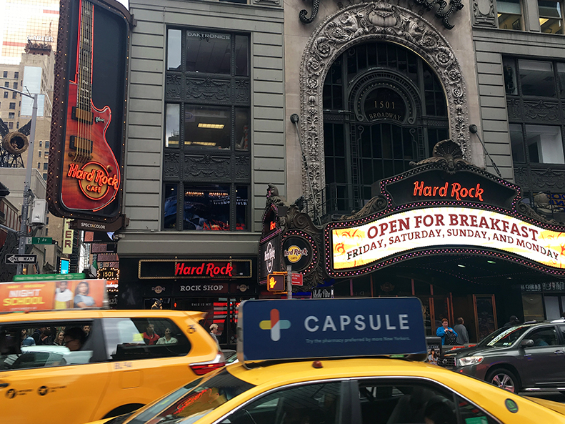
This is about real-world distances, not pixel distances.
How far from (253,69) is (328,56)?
3.44m

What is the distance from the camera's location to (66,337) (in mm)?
6773

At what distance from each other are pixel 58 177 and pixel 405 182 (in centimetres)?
1207

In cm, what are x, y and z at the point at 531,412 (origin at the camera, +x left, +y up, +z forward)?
(-190, -153, 405)

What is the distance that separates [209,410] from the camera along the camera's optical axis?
12.3ft

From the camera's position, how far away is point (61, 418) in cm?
639

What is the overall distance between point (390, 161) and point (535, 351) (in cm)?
1284

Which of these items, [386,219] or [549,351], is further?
[386,219]

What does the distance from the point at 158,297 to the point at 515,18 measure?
21520 millimetres

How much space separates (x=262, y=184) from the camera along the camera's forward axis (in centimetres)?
2206

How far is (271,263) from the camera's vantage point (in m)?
18.1

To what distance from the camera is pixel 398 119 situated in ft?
79.0

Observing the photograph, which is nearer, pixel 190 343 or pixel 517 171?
pixel 190 343

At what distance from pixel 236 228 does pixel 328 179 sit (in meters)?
4.52

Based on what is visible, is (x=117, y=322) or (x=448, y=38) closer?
(x=117, y=322)

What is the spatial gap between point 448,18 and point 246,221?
1348cm

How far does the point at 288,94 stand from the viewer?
22.9m

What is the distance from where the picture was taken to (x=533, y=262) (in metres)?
18.2

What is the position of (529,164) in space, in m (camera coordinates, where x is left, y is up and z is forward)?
(-11.58, 2.24, 24.70)

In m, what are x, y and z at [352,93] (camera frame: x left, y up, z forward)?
(-3.13, 5.30, 23.74)

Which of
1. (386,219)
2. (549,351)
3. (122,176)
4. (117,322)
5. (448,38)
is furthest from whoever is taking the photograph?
(448,38)

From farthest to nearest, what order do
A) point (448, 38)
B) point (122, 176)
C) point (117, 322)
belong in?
1. point (448, 38)
2. point (122, 176)
3. point (117, 322)

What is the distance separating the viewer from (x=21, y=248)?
857 inches
